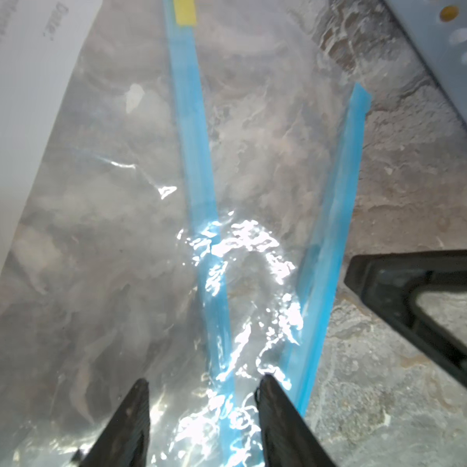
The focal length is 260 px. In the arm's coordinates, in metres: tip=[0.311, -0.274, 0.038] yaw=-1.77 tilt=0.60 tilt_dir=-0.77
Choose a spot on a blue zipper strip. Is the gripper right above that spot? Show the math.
Blue zipper strip: at (181, 43)
Where the gripper would land: (185, 358)
Offset right in the picture ≈ -0.003 m
Offset up in the picture ≈ 0.134 m
Picture right, in the arm's axes = (cos(yaw), sin(yaw)) = (cos(-1.77), sin(-1.77)) = (-0.198, -0.980)
Picture up, in the arm's axes = (-sin(yaw), cos(yaw)) = (0.980, -0.198)
Move = offset right × picture right + offset up × picture up = -0.003 × (-0.198, -0.980) + 0.134 × (0.980, -0.198) = (0.132, -0.024) m
Target = tip + move = (0.311, -0.274) + (0.132, -0.024) = (0.443, -0.298) m
Distance to move = √(0.132² + (-0.024)²) = 0.134 m
Lined up (within 0.02 m)? 0.134 ≥ 0.02, so no
